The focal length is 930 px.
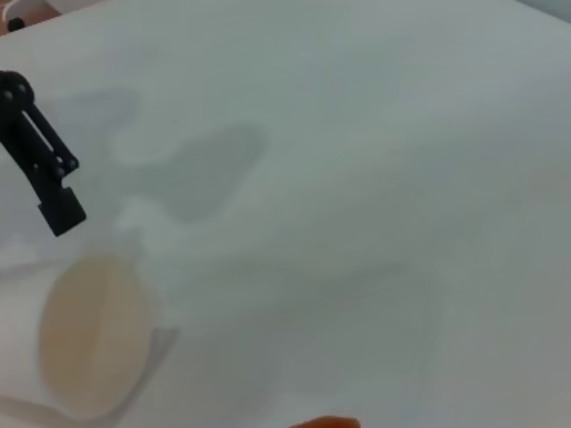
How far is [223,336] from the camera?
1.448 ft

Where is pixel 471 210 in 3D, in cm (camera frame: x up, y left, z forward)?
(0.2, -9.8, 48.8)

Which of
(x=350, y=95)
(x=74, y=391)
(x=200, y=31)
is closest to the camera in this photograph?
(x=74, y=391)

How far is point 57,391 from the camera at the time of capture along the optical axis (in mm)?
389

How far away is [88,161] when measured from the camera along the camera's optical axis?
59.5 cm

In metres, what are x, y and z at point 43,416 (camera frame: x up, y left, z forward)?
(-0.090, 0.107, 0.418)

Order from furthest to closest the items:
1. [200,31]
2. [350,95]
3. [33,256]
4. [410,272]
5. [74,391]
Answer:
[200,31] → [350,95] → [33,256] → [410,272] → [74,391]

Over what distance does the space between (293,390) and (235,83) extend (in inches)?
11.87

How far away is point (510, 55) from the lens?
616 mm

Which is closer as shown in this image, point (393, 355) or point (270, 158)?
point (393, 355)

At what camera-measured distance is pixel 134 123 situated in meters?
0.627

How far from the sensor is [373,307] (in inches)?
17.29

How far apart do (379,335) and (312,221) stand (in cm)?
10.0

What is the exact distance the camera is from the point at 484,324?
1.373ft

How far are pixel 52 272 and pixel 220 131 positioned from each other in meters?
0.226

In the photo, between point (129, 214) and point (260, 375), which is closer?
point (260, 375)

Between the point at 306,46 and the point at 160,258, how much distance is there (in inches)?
9.76

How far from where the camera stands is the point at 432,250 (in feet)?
1.529

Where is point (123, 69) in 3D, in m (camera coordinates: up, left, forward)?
(0.108, 0.121, 0.698)

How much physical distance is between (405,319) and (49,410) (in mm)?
166

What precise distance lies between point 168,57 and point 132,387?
0.343 metres

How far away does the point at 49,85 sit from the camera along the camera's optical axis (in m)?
0.699

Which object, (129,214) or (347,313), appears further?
(129,214)
